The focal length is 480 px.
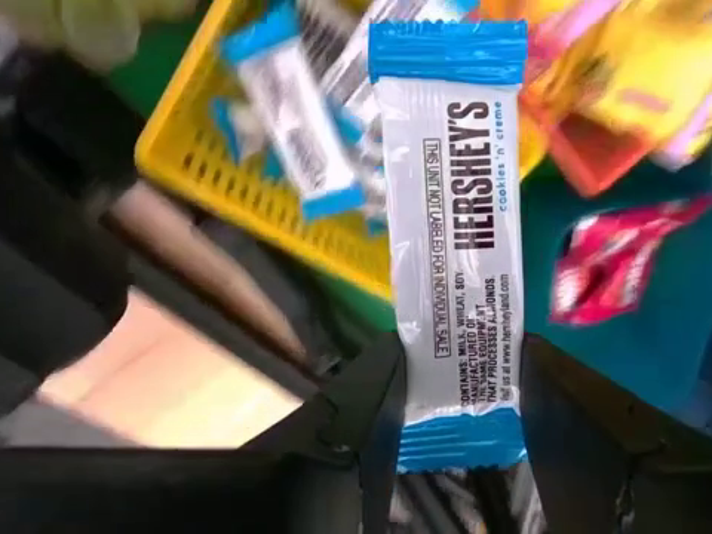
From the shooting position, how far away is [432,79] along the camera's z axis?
93 millimetres

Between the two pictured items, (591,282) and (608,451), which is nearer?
(608,451)

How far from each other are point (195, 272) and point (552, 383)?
0.25 meters

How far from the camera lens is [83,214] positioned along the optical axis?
0.623 ft

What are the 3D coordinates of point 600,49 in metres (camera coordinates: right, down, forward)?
(0.122, -0.109, 0.228)

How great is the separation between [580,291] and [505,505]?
17.5 centimetres

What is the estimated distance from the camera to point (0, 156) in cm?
14.4

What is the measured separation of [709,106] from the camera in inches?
8.34

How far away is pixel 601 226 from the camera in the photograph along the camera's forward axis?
252 millimetres

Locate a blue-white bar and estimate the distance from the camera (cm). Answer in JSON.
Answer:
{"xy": [456, 223], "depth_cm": 9.6}

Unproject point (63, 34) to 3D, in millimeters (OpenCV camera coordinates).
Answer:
(-94, -75, 164)

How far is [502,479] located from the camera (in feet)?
1.17

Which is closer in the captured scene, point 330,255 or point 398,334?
point 398,334

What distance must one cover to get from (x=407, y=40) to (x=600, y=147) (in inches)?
8.12

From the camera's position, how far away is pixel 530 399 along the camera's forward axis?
8.5 cm

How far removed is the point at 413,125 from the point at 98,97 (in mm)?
194

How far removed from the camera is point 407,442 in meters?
0.10

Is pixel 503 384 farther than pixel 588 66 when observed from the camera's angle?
No
